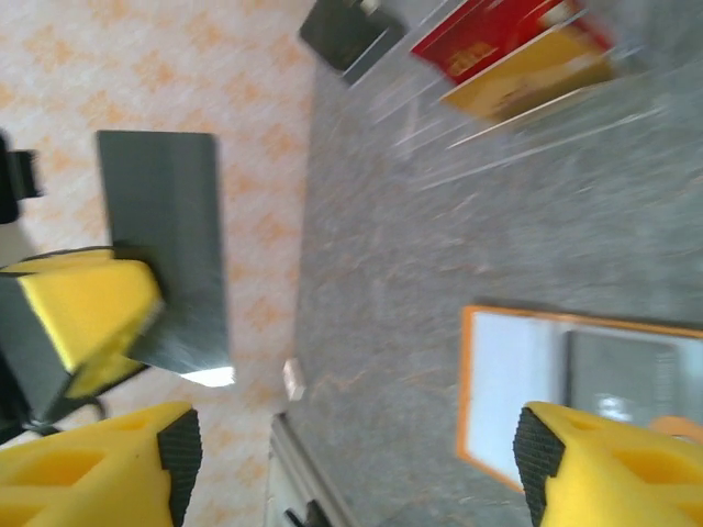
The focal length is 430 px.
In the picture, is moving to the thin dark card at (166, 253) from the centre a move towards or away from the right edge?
Away from.
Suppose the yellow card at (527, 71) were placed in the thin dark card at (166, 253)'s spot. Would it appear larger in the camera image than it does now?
Yes.
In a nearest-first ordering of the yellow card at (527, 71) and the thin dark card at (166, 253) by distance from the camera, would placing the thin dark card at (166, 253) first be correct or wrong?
Correct.
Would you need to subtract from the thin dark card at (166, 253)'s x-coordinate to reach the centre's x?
No.
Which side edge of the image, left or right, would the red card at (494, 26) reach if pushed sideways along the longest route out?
Left.
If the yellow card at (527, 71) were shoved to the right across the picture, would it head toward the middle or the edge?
The edge.
